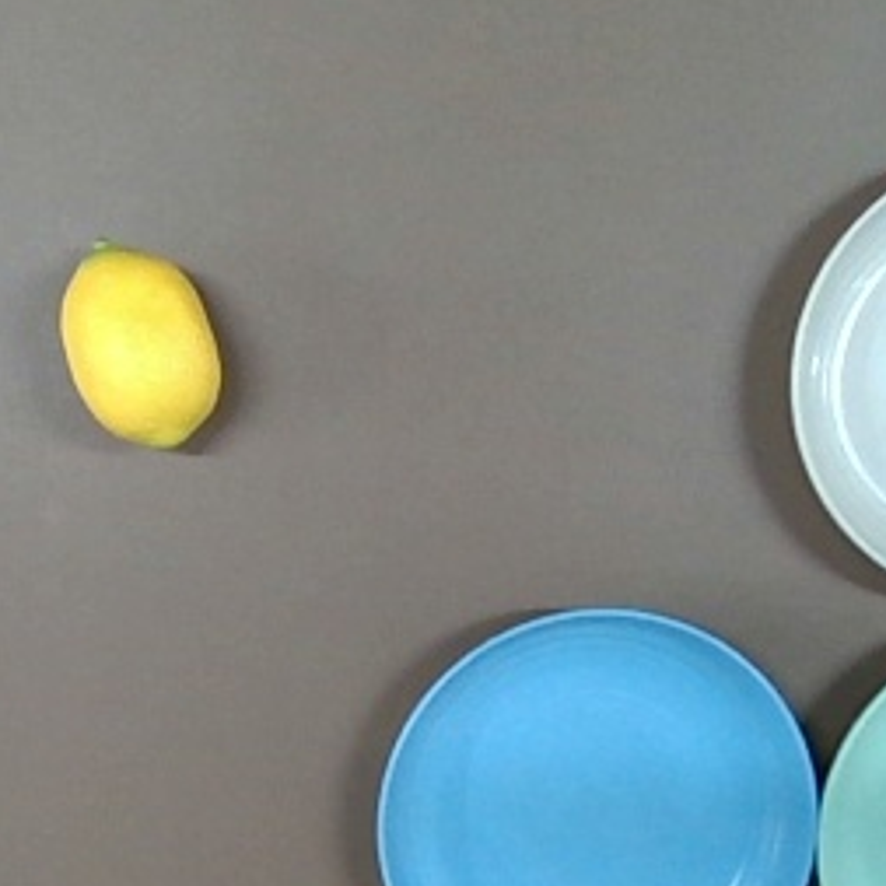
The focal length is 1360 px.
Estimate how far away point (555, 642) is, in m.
0.615
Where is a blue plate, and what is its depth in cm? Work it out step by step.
Pixel: (597, 835)
Edge pixels: (379, 824), (814, 824)
Span in the image = 814 - 379 = 435 px
Physical span ≈ 19.7 cm
Distance = focal length · physical span / span in the image = 1360 · 19.7 / 435 = 61.6 cm
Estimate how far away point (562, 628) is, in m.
0.612
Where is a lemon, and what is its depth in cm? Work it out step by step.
Pixel: (138, 334)
Edge pixels: (106, 244), (174, 447)
Span in the image = √((174 - 106)² + (447 - 244)²) = 214 px
Physical span ≈ 8.7 cm
Distance = focal length · physical span / span in the image = 1360 · 8.7 / 214 = 55.3 cm
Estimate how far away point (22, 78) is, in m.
0.599
